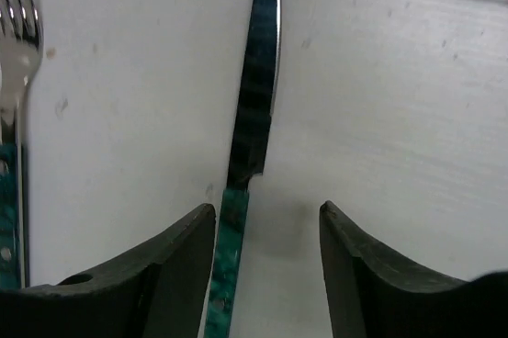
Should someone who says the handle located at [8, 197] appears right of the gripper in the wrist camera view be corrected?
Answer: Yes
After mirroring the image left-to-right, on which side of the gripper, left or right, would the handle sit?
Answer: Right
